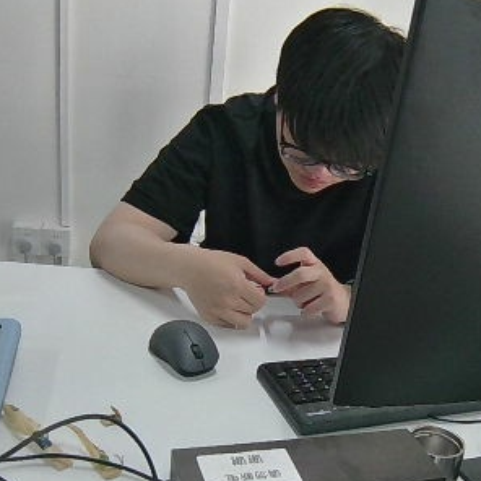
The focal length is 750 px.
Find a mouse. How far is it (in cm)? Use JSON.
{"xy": [181, 342], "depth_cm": 90.1}
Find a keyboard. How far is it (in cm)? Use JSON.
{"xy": [296, 385], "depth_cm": 87.1}
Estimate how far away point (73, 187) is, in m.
2.28
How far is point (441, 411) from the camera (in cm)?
87.4
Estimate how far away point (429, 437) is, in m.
0.76
